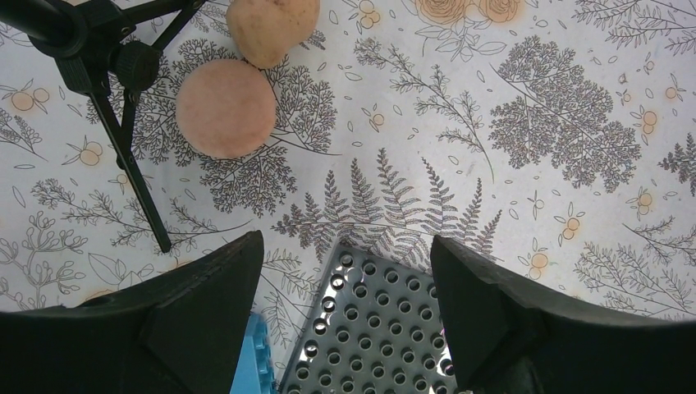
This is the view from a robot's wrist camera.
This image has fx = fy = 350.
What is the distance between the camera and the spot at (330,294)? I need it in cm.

23.3 cm

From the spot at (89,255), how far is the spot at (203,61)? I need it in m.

0.141 m

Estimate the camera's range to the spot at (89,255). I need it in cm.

22.0 cm

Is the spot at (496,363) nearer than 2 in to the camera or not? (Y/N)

N

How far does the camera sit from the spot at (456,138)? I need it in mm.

241 mm

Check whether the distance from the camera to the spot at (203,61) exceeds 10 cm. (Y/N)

Y

